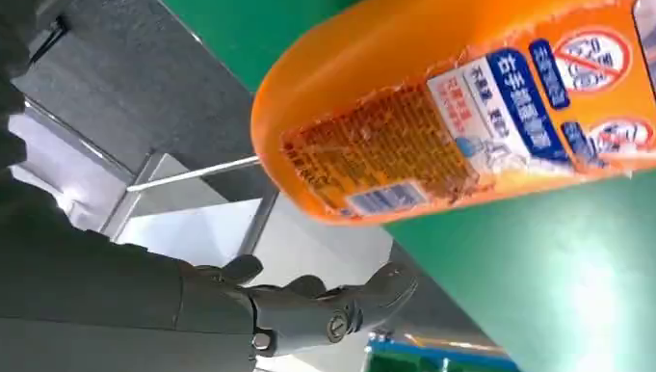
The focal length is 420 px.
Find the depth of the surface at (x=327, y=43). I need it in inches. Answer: 5.6 inches
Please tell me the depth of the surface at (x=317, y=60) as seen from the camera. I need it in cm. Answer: 14.3 centimeters
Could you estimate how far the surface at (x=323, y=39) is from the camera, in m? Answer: 0.147 meters
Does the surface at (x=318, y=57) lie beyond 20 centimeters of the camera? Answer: no
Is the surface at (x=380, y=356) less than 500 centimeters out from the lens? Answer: yes
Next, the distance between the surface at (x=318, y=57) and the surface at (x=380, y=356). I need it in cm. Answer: 258.5 centimeters
